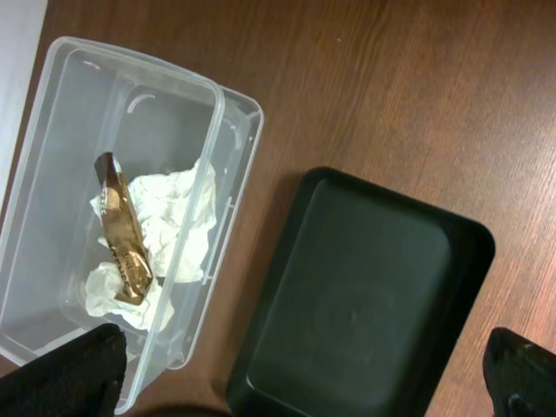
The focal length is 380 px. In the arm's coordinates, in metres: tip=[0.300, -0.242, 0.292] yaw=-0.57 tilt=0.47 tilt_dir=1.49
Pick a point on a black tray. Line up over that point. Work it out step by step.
Black tray: pixel (381, 261)
Spot straight below the gripper: (371, 238)
Error right in the image ~ 0.010 m
Error up in the image ~ -0.023 m
Image right, in the arm's axes = (cos(yaw), sin(yaw)) = (cos(-0.57), sin(-0.57)) = (0.842, -0.540)
Image up, in the arm's axes = (-sin(yaw), cos(yaw)) = (0.540, 0.842)
Move = error right * image right + error up * image up = 0.010 * (0.842, -0.540) + (-0.023) * (0.540, 0.842) = (-0.004, -0.025) m
Goal = tip + move = (0.300, -0.242) + (-0.004, -0.025) = (0.296, -0.267) m
Length of the move = sqrt((-0.004)**2 + (-0.025)**2) = 0.025 m
Lined up to begin with (within 0.02 m)? 0.025 >= 0.02, so no
